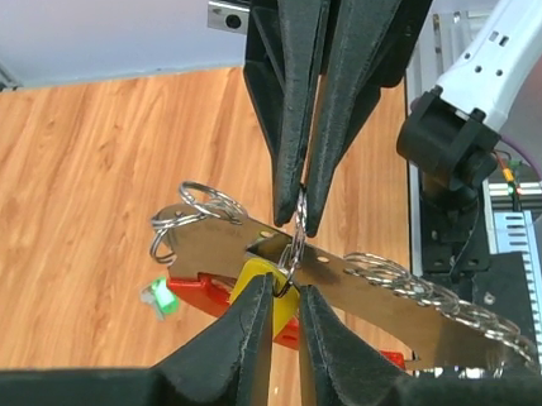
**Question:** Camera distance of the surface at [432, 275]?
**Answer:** approx. 52.6 centimetres

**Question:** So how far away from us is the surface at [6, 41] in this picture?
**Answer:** approx. 86.2 centimetres

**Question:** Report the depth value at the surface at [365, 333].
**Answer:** approx. 51.1 centimetres

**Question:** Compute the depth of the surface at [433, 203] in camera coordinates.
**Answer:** approx. 55.2 centimetres

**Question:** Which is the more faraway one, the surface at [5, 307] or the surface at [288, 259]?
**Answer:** the surface at [5, 307]

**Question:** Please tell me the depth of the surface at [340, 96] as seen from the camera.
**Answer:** approx. 13.6 centimetres

